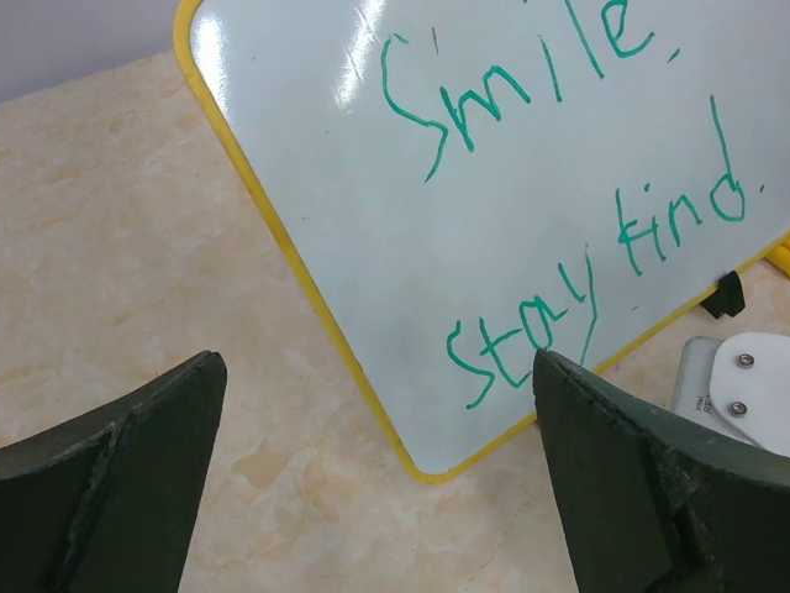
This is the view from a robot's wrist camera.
Question: Sideways move to line up with the whiteboard near column 523, row 161, please. I need it in centimeters.
Answer: 7.3 centimetres right

Question: What's the approach-axis offset to the whiteboard near column 523, row 161 from the fingertips? I need it in centimeters.
Answer: 14.4 centimetres

